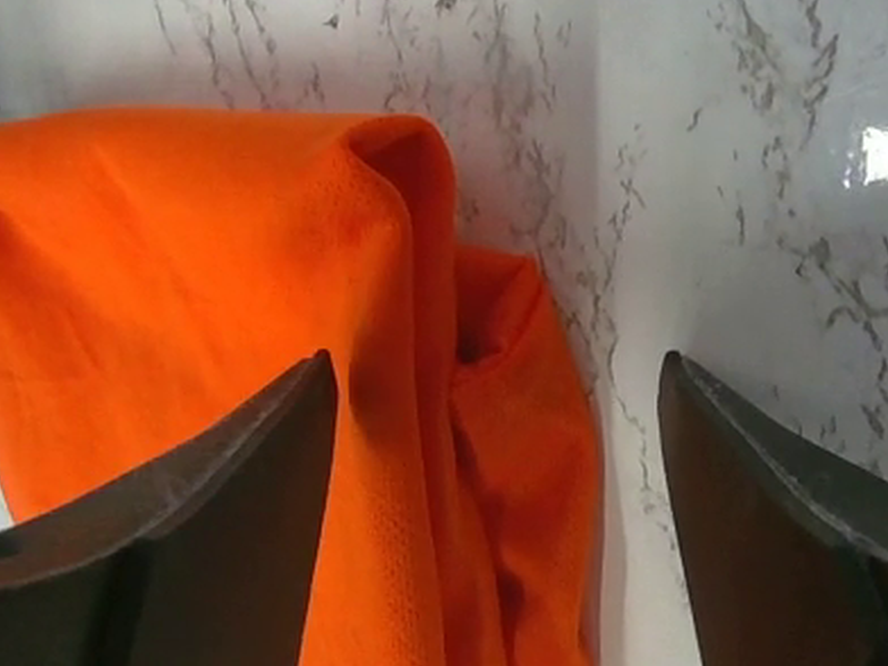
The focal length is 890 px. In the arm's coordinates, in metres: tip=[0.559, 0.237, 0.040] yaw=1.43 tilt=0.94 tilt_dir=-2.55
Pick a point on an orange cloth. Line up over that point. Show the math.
Orange cloth: pixel (157, 259)
Going straight down, the gripper lands at: (572, 354)
Gap right in the picture: about -0.113 m
Gap up in the picture: about 0.006 m
Picture right, in the arm's axes = (cos(yaw), sin(yaw)) = (cos(1.43), sin(1.43)) = (0.140, 0.990)
Picture up, in the arm's axes = (-sin(yaw), cos(yaw)) = (-0.990, 0.140)
Move = gap right * picture right + gap up * picture up = -0.113 * (0.140, 0.990) + 0.006 * (-0.990, 0.140) = (-0.022, -0.111) m
Goal = tip + move = (0.559, 0.237) + (-0.022, -0.111) = (0.537, 0.126) m
Length of the move = sqrt((-0.022)^2 + (-0.111)^2) = 0.113 m
Lined up before moving (within 0.02 m)? 0.113 >= 0.02, so no
